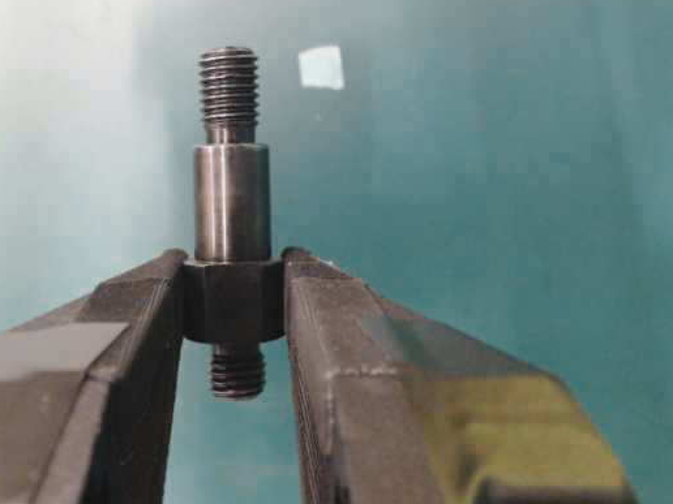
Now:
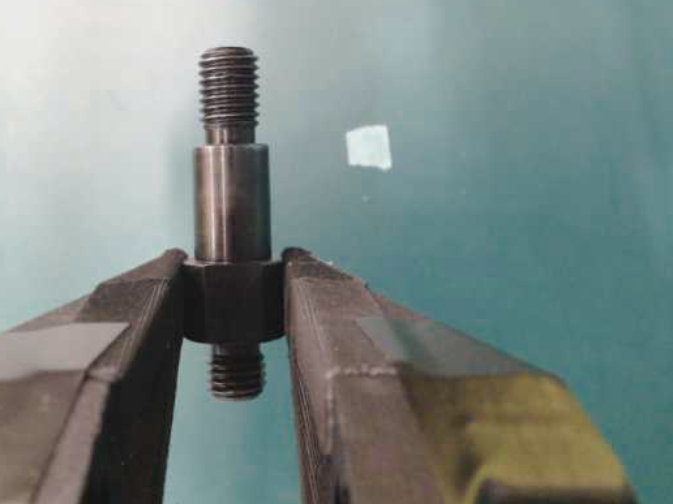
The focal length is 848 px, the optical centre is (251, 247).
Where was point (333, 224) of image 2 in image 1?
[287, 143]
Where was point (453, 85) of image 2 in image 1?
[403, 5]
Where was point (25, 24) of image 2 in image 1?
out of view
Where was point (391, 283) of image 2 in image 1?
[345, 198]
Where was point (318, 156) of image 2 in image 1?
[272, 78]
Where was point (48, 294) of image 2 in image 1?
[10, 219]
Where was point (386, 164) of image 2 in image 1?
[338, 84]
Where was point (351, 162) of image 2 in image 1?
[304, 83]
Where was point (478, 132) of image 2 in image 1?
[428, 50]
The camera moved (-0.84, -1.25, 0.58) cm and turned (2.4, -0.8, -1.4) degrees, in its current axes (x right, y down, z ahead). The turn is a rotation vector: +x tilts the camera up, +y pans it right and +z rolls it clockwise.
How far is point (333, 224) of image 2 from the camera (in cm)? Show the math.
Same point in image 1: (287, 143)
Lens distortion: small
Corrected for the turn = (287, 143) rotated by (-2.4, 0.8, 1.4) degrees = (301, 180)
Shift in y = 180 − 224 = -44 px
Pixels from centre = 180 − 247 = -67 px
Depth = (focal length × move down − pixels from centre × move ahead) ÷ shift = (848 × (-1.25) − (-67) × 0.58) ÷ (-44) = (-1060 − (-38.86)) ÷ (-44) = -1021.14 ÷ (-44) = 23.2 cm
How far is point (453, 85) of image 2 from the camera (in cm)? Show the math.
Same point in image 1: (403, 5)
Lens distortion: small
Corrected for the turn = (403, 5) rotated by (-2.4, 0.8, 1.4) degrees = (419, 46)
Shift in y = 46 − 85 = -39 px
Pixels from centre = 46 − 247 = -201 px
Depth = (focal length × move down − pixels from centre × move ahead) ÷ shift = (848 × (-1.25) − (-201) × 0.58) ÷ (-39) = (-1060 − (-116.58)) ÷ (-39) = -943.42 ÷ (-39) = 24.2 cm
